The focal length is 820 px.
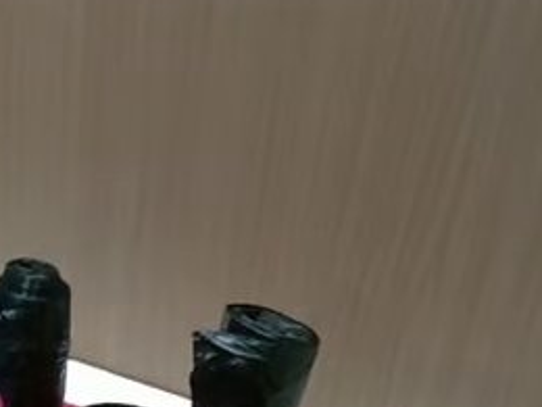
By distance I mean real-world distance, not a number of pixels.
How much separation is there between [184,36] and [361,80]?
119 mm

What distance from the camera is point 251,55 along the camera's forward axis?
54.6 cm

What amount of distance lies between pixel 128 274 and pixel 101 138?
0.103 m

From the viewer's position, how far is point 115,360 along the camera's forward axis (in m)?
0.635

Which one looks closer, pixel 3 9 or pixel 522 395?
pixel 522 395

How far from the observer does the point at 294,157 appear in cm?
55.2

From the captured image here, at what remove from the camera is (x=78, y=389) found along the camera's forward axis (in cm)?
60.8

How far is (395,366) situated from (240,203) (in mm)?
150

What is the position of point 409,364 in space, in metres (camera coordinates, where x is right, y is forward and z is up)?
(0.090, 0.562, -0.107)

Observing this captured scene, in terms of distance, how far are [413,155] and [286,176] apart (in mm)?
81

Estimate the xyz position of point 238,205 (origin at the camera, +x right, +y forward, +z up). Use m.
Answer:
(-0.023, 0.572, -0.002)

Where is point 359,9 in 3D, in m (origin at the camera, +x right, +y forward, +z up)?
(0.049, 0.519, 0.113)

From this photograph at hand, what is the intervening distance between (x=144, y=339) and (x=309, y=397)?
13.2 cm

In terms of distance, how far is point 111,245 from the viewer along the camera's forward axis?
2.002 feet

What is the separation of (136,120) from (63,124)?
6.0 cm

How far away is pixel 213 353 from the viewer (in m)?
0.370

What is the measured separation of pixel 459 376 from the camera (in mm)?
553

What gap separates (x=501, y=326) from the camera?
53.7cm

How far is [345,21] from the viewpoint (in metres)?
0.524
